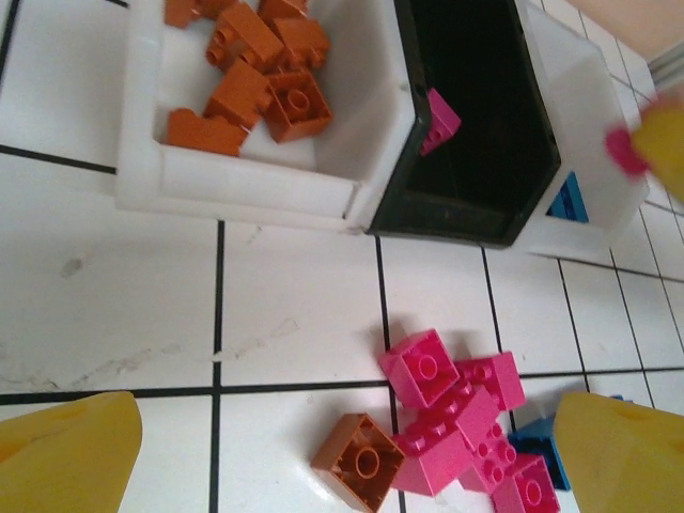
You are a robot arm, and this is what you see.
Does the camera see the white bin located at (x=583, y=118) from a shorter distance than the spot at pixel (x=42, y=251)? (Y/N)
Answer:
N
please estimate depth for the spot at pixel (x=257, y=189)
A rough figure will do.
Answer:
Close to 0.19 m.
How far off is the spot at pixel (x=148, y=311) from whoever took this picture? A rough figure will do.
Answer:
It's roughly 0.19 m from the lens.
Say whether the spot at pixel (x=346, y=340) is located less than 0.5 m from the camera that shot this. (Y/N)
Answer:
Y
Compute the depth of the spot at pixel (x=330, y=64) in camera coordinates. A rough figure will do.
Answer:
Estimated at 0.24 m.
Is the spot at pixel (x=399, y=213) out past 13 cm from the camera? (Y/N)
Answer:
Y
